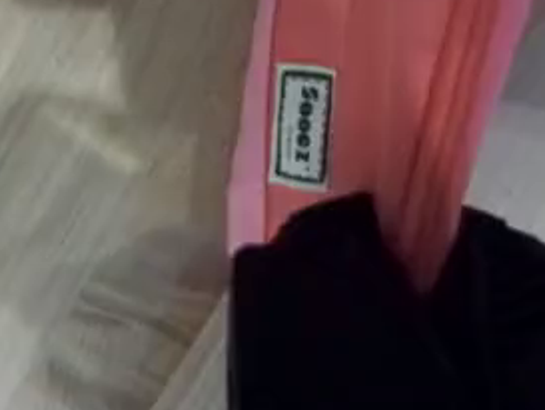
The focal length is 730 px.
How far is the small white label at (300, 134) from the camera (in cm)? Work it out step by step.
True size ≈ 3.3 cm
Endpoints: (297, 186), (306, 66)
Apparent size = √((306 − 297)² + (186 − 66)²) = 120 px
Depth = focal length × true size / apparent size = 730 × 3.3 / 120 = 20.1 cm
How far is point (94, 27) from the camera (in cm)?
24.2
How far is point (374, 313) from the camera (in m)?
0.148
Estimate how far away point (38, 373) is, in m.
0.260
